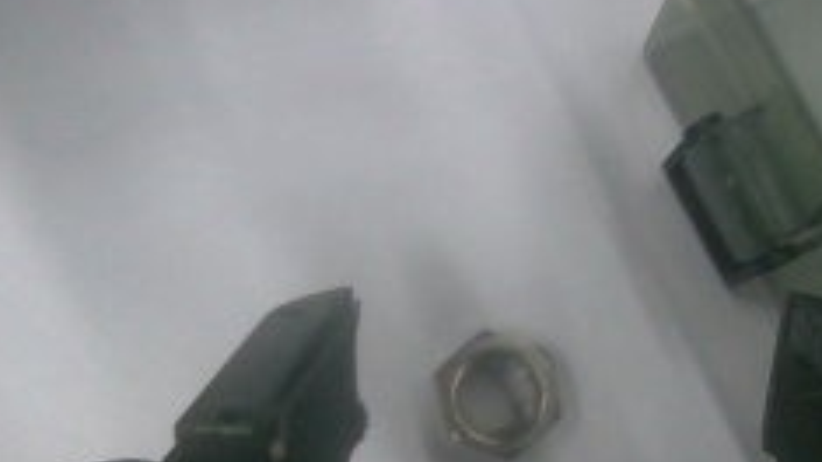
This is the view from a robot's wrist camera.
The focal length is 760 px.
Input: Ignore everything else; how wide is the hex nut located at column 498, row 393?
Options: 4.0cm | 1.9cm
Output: 1.9cm
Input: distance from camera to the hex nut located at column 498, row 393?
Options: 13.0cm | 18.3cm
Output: 13.0cm
